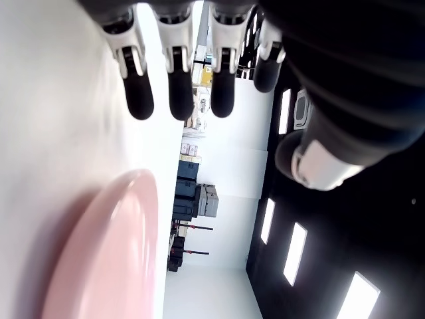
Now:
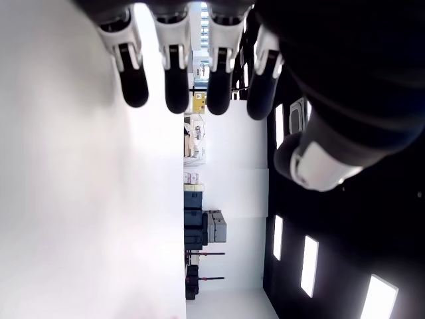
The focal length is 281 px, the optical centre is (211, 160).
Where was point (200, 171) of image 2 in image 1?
[200, 143]
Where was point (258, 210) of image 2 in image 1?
[252, 191]
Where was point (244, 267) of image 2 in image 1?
[230, 246]
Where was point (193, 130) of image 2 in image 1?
[198, 102]
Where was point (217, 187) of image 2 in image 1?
[214, 162]
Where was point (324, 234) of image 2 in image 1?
[314, 224]
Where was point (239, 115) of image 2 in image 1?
[246, 94]
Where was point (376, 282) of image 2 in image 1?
[358, 280]
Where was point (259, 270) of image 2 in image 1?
[244, 251]
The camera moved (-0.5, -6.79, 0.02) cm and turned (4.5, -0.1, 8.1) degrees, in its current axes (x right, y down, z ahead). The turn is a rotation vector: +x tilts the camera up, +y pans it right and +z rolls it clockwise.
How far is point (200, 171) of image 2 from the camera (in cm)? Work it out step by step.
Same point in image 1: (200, 143)
Lens distortion: small
Corrected for the turn = (200, 143) rotated by (-4.5, 0.1, -8.1) degrees = (200, 167)
Shift in y = 167 - 171 = -4 px, too small to triangulate
Depth by eye ~ 467.4 cm
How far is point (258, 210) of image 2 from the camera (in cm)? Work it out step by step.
Same point in image 1: (252, 191)
Lens distortion: small
Corrected for the turn = (252, 191) rotated by (-4.5, 0.1, -8.1) degrees = (259, 207)
Shift in y = 207 - 210 = -3 px, too small to triangulate
Depth by eye ~ 469.1 cm
